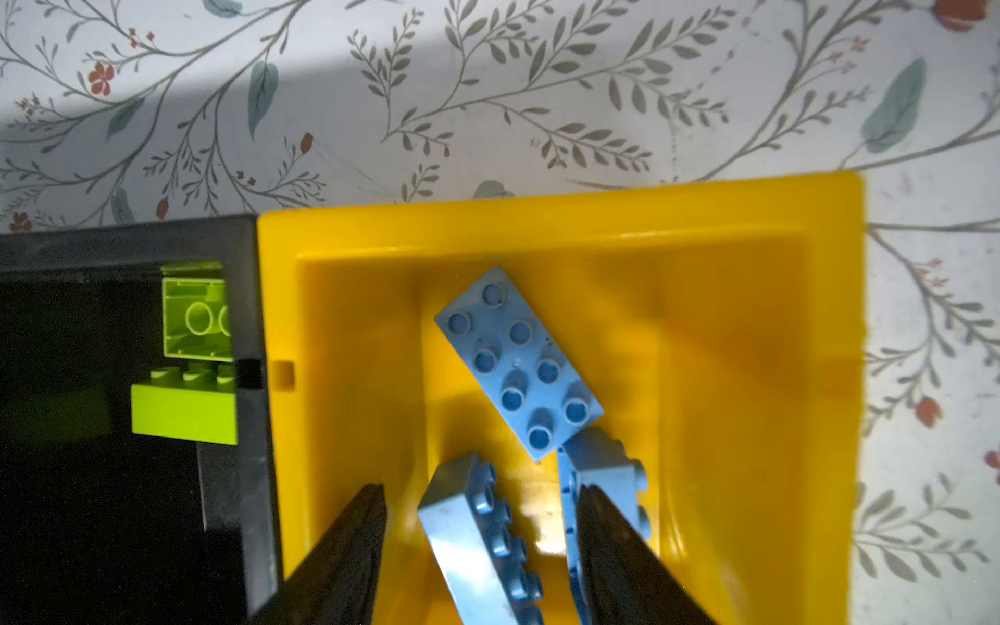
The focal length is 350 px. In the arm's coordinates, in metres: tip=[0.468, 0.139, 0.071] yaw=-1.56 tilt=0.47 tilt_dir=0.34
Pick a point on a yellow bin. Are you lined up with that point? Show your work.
Yellow bin: at (745, 307)
Going straight down, the gripper lands at: (508, 431)
Gap right in the picture ≈ 0.060 m
Gap up in the picture ≈ 0.051 m
Picture right, in the arm's axes = (cos(yaw), sin(yaw)) = (cos(-1.56), sin(-1.56)) = (0.011, -1.000)
Picture up, in the arm's axes = (-sin(yaw), cos(yaw)) = (1.000, 0.011)
Move = gap right × picture right + gap up × picture up = 0.060 × (0.011, -1.000) + 0.051 × (1.000, 0.011) = (0.052, -0.059) m
Target = tip + move = (0.468, 0.139) + (0.052, -0.059) = (0.520, 0.080) m
Distance to move = √(0.052² + (-0.059)²) = 0.079 m
Lined up (within 0.02 m)? 0.079 ≥ 0.02, so no
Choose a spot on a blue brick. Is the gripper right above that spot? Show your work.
Blue brick: at (529, 380)
Going straight down, the gripper lands at: (508, 431)
Gap right in the picture ≈ 0.009 m
Gap up in the picture ≈ 0.025 m
Picture right, in the arm's axes = (cos(yaw), sin(yaw)) = (cos(-1.56), sin(-1.56)) = (0.011, -1.000)
Picture up, in the arm's axes = (-sin(yaw), cos(yaw)) = (1.000, 0.011)
Move = gap right × picture right + gap up × picture up = 0.009 × (0.011, -1.000) + 0.025 × (1.000, 0.011) = (0.025, -0.009) m
Target = tip + move = (0.468, 0.139) + (0.025, -0.009) = (0.493, 0.130) m
Distance to move = √(0.025² + (-0.009)²) = 0.027 m
Lined up (within 0.02 m)? 0.027 ≥ 0.02, so no
